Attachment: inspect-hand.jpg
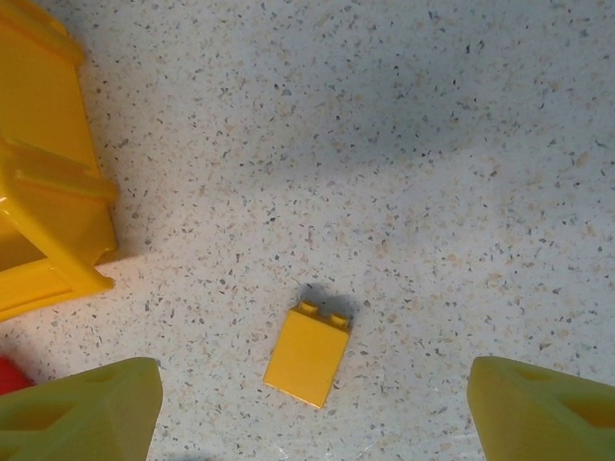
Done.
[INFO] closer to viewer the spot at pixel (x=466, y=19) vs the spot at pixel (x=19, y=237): The spot at pixel (x=466, y=19)
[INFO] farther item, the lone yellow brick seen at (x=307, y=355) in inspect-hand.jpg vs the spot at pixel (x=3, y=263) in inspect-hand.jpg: The spot at pixel (x=3, y=263) in inspect-hand.jpg
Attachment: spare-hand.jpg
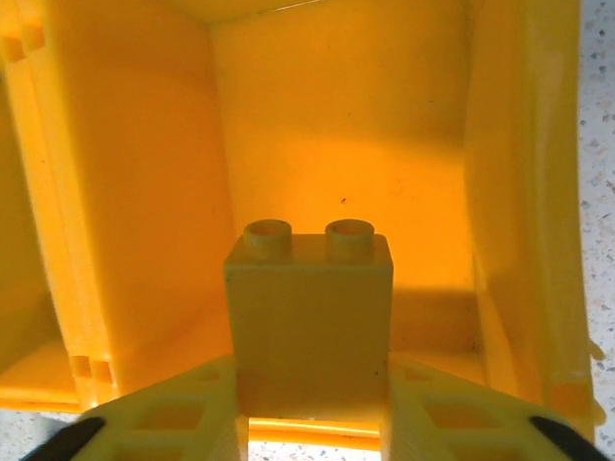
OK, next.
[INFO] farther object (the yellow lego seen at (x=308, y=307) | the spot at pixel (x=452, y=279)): The spot at pixel (x=452, y=279)
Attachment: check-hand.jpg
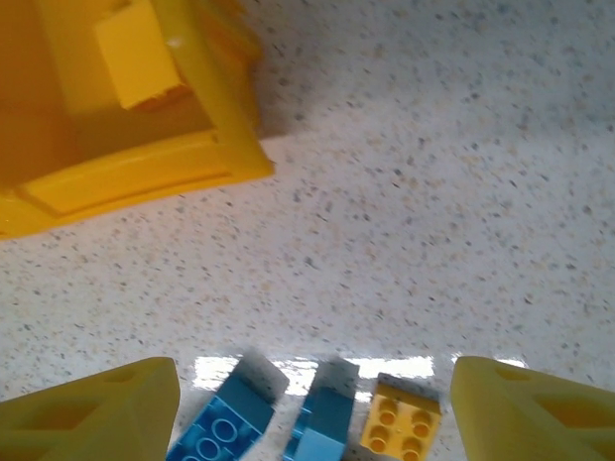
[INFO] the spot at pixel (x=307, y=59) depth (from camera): 17.2 cm
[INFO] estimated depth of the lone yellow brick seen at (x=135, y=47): 16.9 cm
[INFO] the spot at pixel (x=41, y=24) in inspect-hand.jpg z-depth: 20.4 cm
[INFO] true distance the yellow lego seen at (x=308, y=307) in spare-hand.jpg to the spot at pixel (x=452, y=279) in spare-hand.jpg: 9.0 cm
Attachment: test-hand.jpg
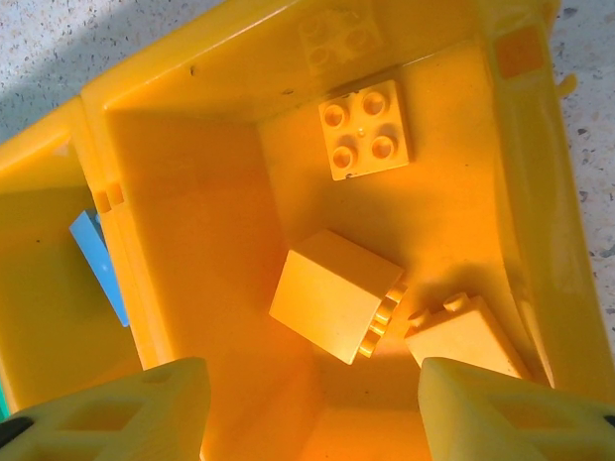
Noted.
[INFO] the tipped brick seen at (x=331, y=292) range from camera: 14.0 cm
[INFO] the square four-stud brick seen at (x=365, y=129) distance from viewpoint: 14.7 cm
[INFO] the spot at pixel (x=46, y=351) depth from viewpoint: 19.5 cm
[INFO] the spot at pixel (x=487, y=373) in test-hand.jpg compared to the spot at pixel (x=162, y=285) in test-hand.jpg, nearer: The spot at pixel (x=487, y=373) in test-hand.jpg
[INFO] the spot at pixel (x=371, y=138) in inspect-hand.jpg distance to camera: 19.9 cm
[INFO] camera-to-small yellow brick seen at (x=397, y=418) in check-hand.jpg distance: 18.3 cm
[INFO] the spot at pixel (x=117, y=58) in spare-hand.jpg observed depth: 11.3 cm
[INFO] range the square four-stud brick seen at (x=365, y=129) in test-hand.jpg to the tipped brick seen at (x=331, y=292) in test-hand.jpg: 6.3 cm
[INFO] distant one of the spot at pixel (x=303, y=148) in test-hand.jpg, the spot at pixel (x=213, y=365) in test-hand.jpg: The spot at pixel (x=303, y=148) in test-hand.jpg
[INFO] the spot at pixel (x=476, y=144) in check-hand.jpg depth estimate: 16.2 cm
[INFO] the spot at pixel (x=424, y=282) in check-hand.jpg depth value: 17.8 cm
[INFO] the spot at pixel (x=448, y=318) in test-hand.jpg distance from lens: 14.2 cm
